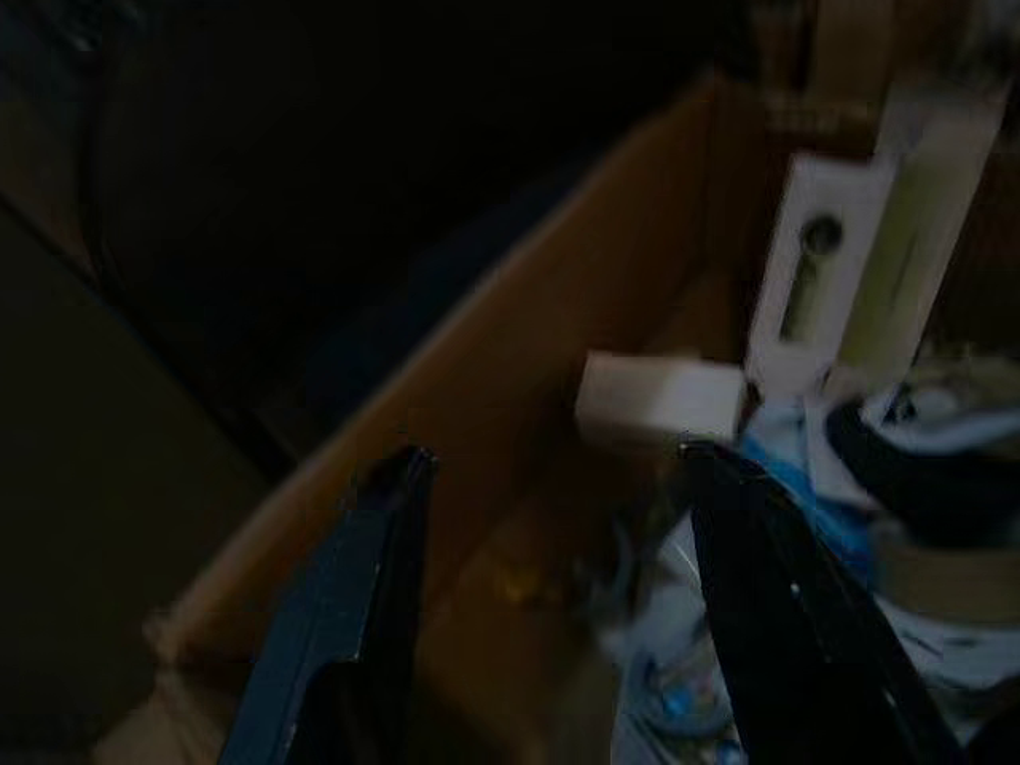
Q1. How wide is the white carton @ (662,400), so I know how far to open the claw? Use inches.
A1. 2.0 inches

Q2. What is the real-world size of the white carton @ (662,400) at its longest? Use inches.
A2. 3.6 inches

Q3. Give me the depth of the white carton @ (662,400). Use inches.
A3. 14.3 inches

